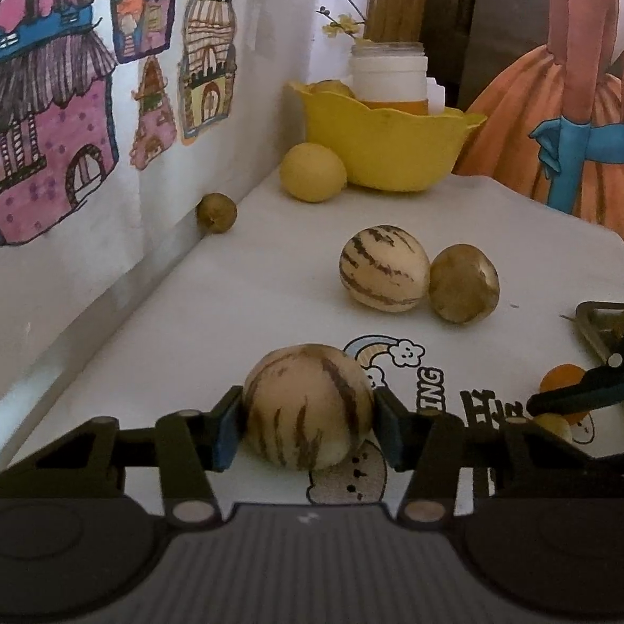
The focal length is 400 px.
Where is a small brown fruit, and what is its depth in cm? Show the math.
Position in the image: (216, 212)
Endpoints: (214, 192), (218, 234)
Size in pixels = sqrt((218 - 214)^2 + (234 - 192)^2) = 42 px
Physical size ≈ 3.1 cm
Distance = focal length * physical size / size in pixels = 400 * 3.1 / 42 = 29.5 cm
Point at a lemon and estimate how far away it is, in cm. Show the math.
Position in the image: (311, 171)
Endpoints: (279, 172), (346, 172)
Size in pixels = 346 - 279 = 67 px
Physical size ≈ 6.3 cm
Distance = focal length * physical size / size in pixels = 400 * 6.3 / 67 = 37.6 cm
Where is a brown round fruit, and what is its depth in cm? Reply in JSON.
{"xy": [463, 282], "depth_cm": 21.7}
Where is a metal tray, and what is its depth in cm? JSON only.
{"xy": [595, 318], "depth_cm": 24.7}
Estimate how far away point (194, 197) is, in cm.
25.4
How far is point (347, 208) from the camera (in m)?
0.363
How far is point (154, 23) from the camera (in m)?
0.150
